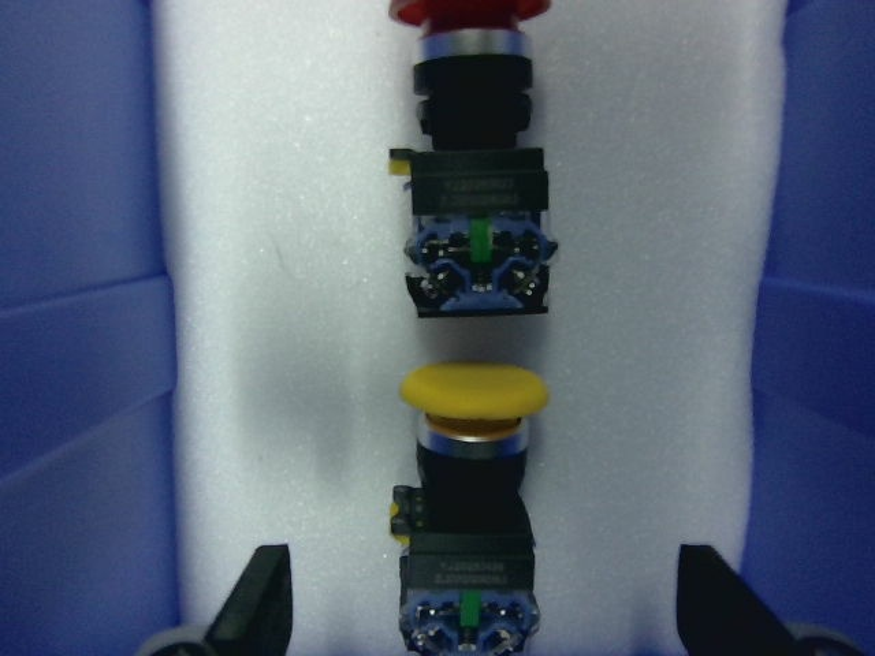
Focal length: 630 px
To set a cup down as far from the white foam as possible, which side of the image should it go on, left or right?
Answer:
Right.
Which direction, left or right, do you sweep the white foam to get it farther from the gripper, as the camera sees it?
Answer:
Left.
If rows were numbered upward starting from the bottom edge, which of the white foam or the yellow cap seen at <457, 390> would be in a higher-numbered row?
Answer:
The white foam.
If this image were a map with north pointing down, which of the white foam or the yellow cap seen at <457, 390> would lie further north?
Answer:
The yellow cap.
